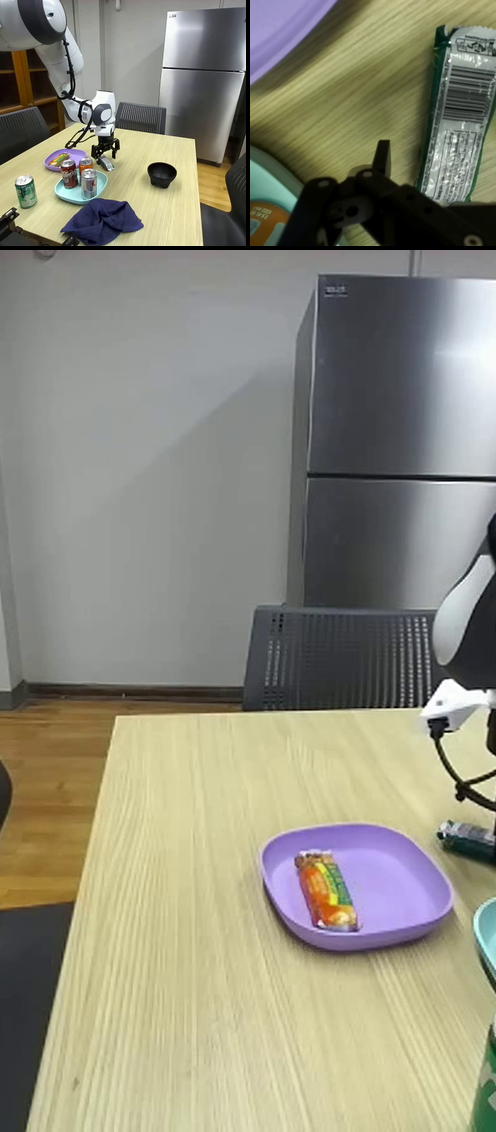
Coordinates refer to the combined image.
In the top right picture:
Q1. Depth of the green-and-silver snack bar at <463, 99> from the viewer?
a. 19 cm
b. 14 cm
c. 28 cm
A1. b. 14 cm

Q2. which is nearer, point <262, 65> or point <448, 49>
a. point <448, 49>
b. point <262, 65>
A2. a. point <448, 49>

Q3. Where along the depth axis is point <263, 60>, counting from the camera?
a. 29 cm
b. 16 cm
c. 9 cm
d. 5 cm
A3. b. 16 cm

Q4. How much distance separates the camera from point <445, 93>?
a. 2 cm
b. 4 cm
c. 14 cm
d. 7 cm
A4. c. 14 cm

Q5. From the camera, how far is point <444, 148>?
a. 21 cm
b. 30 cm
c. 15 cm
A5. c. 15 cm

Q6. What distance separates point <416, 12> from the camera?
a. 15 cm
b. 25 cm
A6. a. 15 cm

